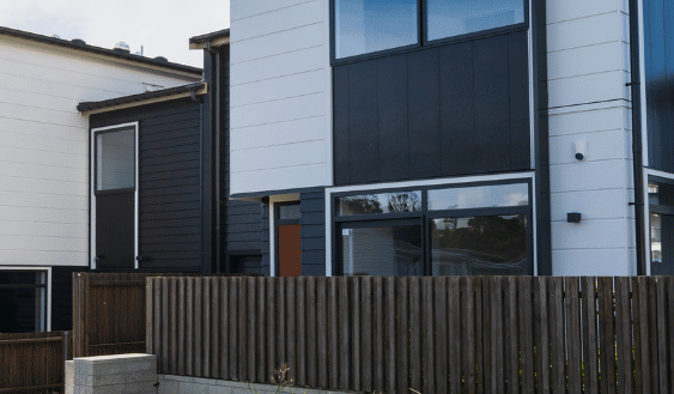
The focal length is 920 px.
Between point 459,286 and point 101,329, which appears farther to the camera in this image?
point 101,329

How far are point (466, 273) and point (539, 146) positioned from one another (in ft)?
4.94

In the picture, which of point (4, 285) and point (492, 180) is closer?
point (492, 180)

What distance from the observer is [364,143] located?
1091cm

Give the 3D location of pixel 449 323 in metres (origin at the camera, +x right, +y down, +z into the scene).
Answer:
(0.93, 1.07, 7.93)

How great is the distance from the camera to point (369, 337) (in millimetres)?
8415

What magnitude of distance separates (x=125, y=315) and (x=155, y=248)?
6.06 meters

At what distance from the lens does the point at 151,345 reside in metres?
10.1

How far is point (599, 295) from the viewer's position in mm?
7209

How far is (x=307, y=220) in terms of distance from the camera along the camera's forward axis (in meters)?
11.4

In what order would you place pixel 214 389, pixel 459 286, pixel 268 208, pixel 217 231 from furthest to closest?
pixel 217 231, pixel 268 208, pixel 214 389, pixel 459 286

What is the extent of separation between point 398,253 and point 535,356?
3.25 m

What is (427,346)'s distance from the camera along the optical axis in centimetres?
803

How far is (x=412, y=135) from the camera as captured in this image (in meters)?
10.5

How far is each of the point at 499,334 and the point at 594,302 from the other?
80cm

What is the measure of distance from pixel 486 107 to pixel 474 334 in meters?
3.10

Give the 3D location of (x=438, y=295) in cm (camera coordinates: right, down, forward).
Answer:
(85, 84, 807)

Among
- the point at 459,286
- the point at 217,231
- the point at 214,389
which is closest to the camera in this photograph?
the point at 459,286

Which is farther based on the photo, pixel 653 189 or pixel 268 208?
pixel 268 208

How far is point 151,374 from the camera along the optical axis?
392 inches

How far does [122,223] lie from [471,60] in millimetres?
9556

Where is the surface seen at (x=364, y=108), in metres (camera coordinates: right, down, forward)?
(0.30, -1.03, 10.94)

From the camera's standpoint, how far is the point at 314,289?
8965 millimetres
